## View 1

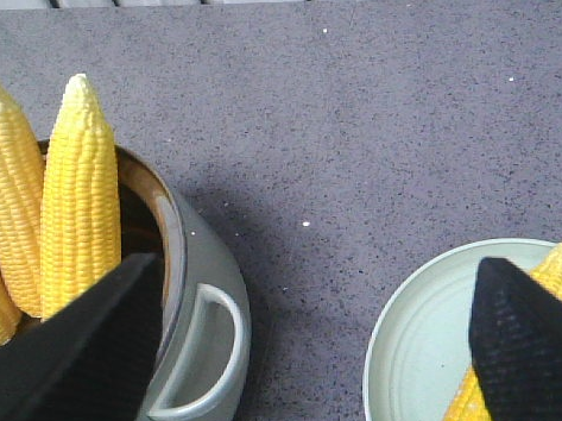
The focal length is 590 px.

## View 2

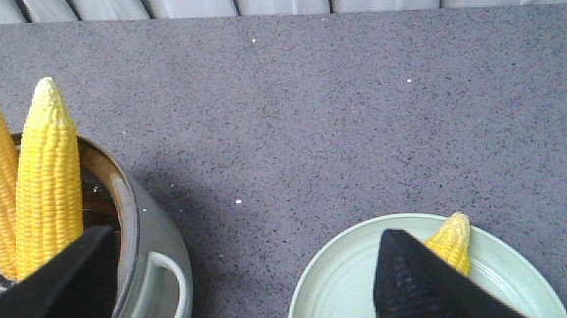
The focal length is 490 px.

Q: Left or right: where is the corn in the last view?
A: left
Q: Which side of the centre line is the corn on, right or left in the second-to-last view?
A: left
